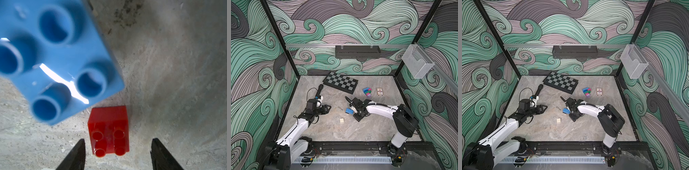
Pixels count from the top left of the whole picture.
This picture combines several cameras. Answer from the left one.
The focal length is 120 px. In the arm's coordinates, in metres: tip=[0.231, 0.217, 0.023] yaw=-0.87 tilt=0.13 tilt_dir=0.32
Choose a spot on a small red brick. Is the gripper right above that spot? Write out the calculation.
Small red brick: at (109, 130)
Spot straight below the gripper: (117, 144)
Gap right in the image ≈ -0.006 m
Gap up in the image ≈ 0.015 m
Image right, in the arm's axes = (cos(yaw), sin(yaw)) = (cos(-0.87), sin(-0.87)) = (0.645, -0.764)
Image up, in the arm's axes = (-sin(yaw), cos(yaw)) = (0.764, 0.645)
Move = gap right * image right + gap up * image up = -0.006 * (0.645, -0.764) + 0.015 * (0.764, 0.645) = (0.008, 0.014) m
Goal = tip + move = (0.231, 0.217) + (0.008, 0.014) = (0.239, 0.231) m
Distance to move = sqrt(0.008^2 + 0.014^2) = 0.016 m
Lined up (within 0.02 m)? 0.016 < 0.02, so yes
